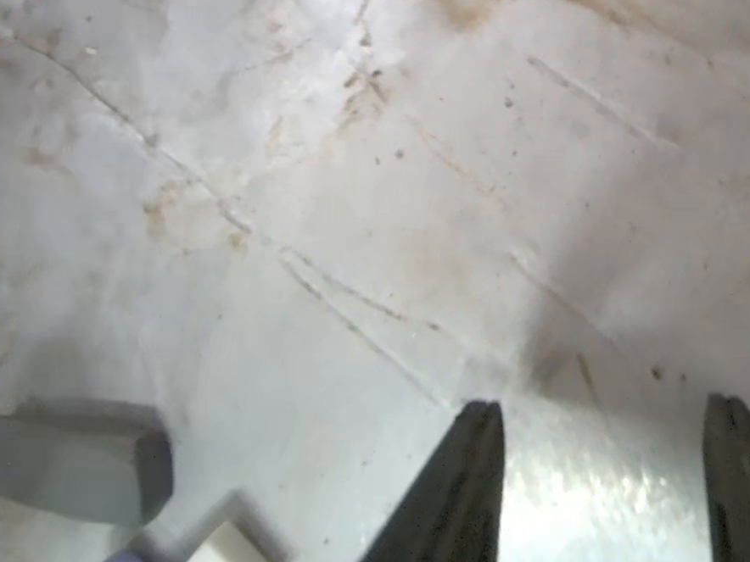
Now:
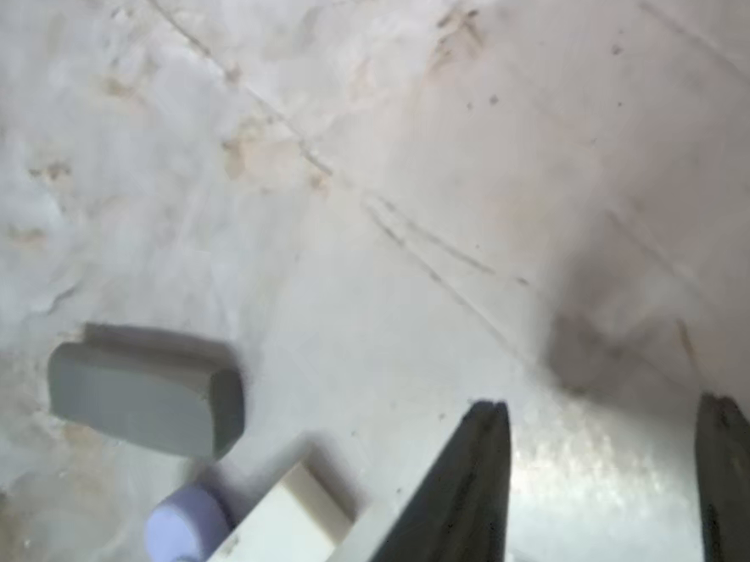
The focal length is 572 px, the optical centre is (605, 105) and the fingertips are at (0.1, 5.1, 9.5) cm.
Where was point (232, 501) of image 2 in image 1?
out of view
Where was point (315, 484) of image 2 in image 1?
[244, 541]
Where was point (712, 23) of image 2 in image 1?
[593, 75]
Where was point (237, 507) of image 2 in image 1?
out of view
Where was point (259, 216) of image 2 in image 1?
[181, 277]
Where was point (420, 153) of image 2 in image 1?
[333, 208]
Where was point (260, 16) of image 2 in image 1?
[177, 82]
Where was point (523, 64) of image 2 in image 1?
[424, 120]
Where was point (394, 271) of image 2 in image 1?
[313, 324]
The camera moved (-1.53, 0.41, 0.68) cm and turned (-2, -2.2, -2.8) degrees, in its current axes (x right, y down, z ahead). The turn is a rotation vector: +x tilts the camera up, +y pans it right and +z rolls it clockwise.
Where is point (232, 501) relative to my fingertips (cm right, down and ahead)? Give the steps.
Same point in image 1: out of view, so can't triangulate
Depth by eye ≈ 13.2 cm
Right of the camera ≈ -8.6 cm
Down from the camera ≈ 8.6 cm
From the fingertips = (right, down, depth) − fingertips = (-8.6, 8.6, 13.2) − (0.1, 5.1, 9.5) = (-8.7, 3.5, 3.7) cm
Would closing now pinch that exact spot? no
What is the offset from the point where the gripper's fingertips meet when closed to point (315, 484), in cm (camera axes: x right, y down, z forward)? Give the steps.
Same point in image 1: (244, 541)
Lens distortion: small
Corrected for the turn = (244, 541) rotated by (2, 2.2, 2.8) degrees = (263, 484)
Disparity in x = 263 − 315 = -52 px
Pixels from centre = 263 − 605 = -342 px
Depth = (focal length × move right − pixels from centre × move ahead) / disparity = (572 × (-1.53) − (-342) × 0.68) / (-52) = (-875.16 − (-232.56)) / (-52) = -642.6 / (-52) = 12.4 cm
Right of the camera ≈ -6.4 cm
Down from the camera ≈ 7.7 cm
From the fingertips = (right, down, depth) − fingertips = (-6.4, 7.7, 12.4) − (0.1, 5.1, 9.5) = (-6.5, 2.6, 2.9) cm
Would closing now pinch that exact spot? no
